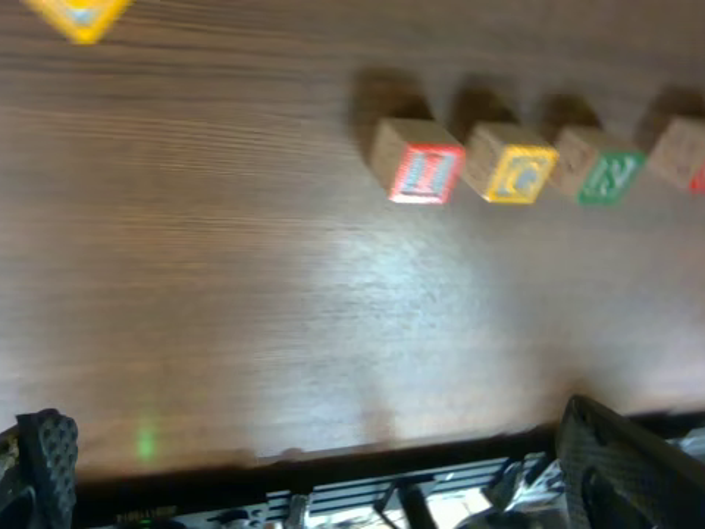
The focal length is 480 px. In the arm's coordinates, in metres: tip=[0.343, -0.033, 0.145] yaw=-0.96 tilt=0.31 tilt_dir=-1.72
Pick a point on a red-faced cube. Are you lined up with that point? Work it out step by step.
Red-faced cube: pixel (701, 156)
Where the gripper would land: (222, 130)
Gap right in the image ≈ 0.257 m
Gap up in the image ≈ -0.026 m
Image right, in the arm's axes = (cos(yaw), sin(yaw)) = (cos(-0.96), sin(-0.96)) = (0.574, -0.819)
Image up, in the arm's axes = (-sin(yaw), cos(yaw)) = (0.819, 0.574)
Move = gap right × image right + gap up × image up = 0.257 × (0.574, -0.819) + (-0.026) × (0.819, 0.574) = (0.126, -0.225) m
New position = tip + move = (0.343, -0.033) + (0.126, -0.225) = (0.469, -0.258) m
Distance to move = √(0.126² + (-0.225)²) = 0.258 m
Lined up (within 0.02 m)? 0.258 ≥ 0.02, so no
